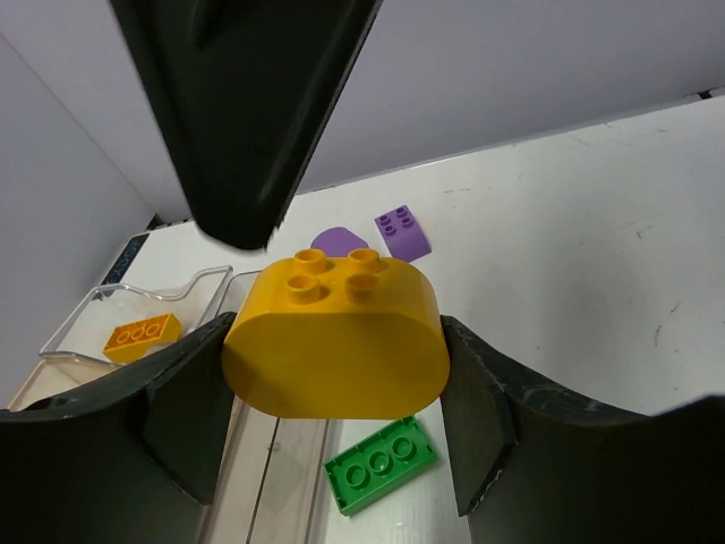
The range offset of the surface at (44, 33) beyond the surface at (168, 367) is 37.7 centimeters.
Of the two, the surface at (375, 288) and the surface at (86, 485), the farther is the surface at (375, 288).
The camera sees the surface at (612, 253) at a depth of 31.2 centimeters.
